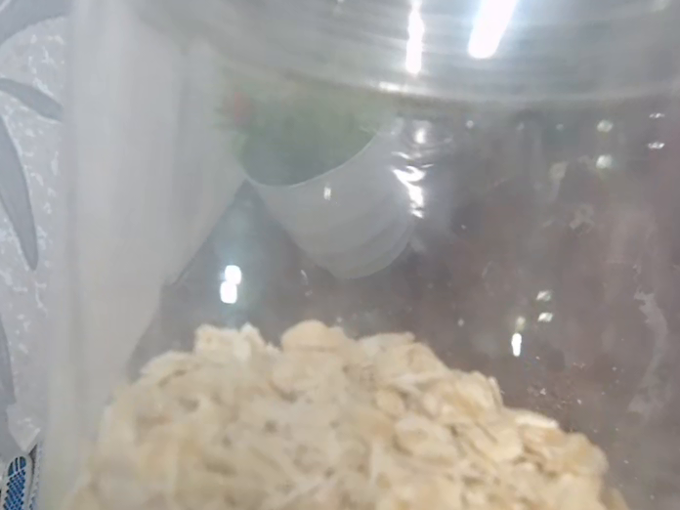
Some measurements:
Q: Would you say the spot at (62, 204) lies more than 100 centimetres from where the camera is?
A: No.
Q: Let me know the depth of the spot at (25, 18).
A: The camera is 56.8 centimetres from the spot at (25, 18).
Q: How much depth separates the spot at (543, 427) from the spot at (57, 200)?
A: The spot at (57, 200) sits 53.3 centimetres further back.
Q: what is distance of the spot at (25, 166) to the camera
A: Somewhere near 58.3 centimetres.
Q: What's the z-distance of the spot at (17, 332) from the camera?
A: Roughly 59.4 centimetres.
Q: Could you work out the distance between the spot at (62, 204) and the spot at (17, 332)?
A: Around 11.5 centimetres, point to point.
